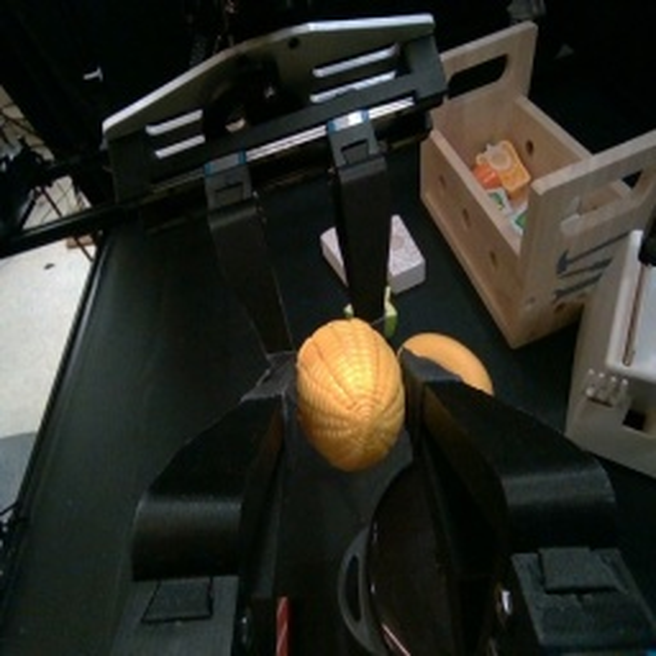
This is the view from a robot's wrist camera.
(1) Looking at this photo, is point (321, 303) or point (588, 608) farther from where the picture was taken? Answer in a sentence.
Solution: Point (321, 303) sits farther back.
(2) I want to know how far point (262, 593) is from the camera. In cm, please. Answer in a sentence.
Solution: It's roughly 10.0 centimeters from the lens.
(3) distance point (206, 295) and point (321, 303)
In cm, please. Tell me briefly.
Solution: approx 16.2 centimeters
(4) Estimate the distance between the camera and point (488, 160). In cm, please. Answer in a sentence.
Solution: Its depth is about 47.4 centimeters.
(5) Give the 3D distance separating point (518, 595) and point (449, 301). In cm, please. Tell me briefly.
Solution: 39.1 centimeters
